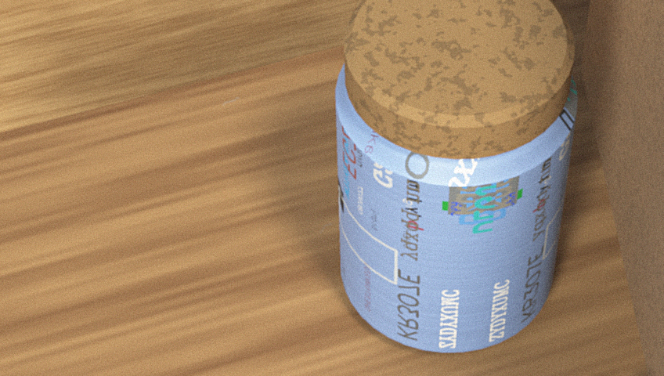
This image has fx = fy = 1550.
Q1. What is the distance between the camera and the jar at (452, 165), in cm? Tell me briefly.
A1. The depth is 36.9 cm.

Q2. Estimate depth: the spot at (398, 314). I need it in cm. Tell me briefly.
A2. 41.6 cm.

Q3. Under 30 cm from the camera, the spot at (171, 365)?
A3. Nope

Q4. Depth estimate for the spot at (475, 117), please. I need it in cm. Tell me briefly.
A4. That's 35.7 cm.

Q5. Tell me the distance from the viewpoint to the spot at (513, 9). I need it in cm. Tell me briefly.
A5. That's 37.9 cm.

